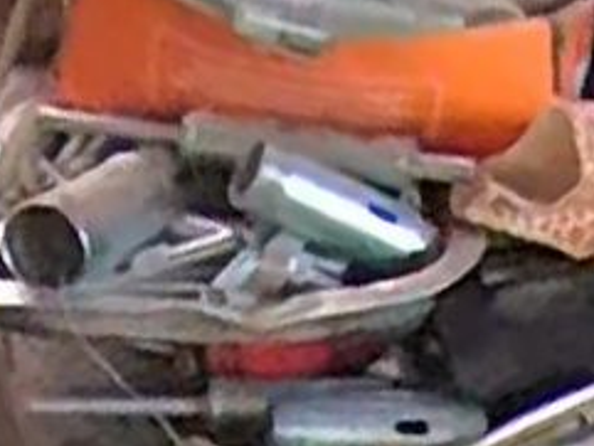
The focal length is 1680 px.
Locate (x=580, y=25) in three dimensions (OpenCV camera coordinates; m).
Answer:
(0.103, -0.072, 0.609)

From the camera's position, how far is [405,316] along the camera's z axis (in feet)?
1.821

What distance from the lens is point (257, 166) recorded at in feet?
1.769

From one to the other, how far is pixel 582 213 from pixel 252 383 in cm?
12.6

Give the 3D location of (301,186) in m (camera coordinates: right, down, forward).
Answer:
(0.002, -0.012, 0.540)

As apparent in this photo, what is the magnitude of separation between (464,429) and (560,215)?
0.261ft

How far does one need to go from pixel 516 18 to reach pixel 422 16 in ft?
0.138

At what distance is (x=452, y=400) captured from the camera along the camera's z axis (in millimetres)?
563

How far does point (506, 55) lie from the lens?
0.572 metres

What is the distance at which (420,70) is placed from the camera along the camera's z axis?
578mm

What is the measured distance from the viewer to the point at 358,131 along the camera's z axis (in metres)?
0.582

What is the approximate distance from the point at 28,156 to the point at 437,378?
0.169 metres

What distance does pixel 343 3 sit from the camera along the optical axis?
594mm

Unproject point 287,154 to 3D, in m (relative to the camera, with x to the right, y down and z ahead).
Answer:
(-0.003, -0.023, 0.555)

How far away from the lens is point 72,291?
21.05 inches

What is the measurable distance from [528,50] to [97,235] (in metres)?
0.160

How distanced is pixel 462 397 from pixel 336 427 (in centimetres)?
4.9

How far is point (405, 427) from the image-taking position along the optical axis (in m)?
0.542
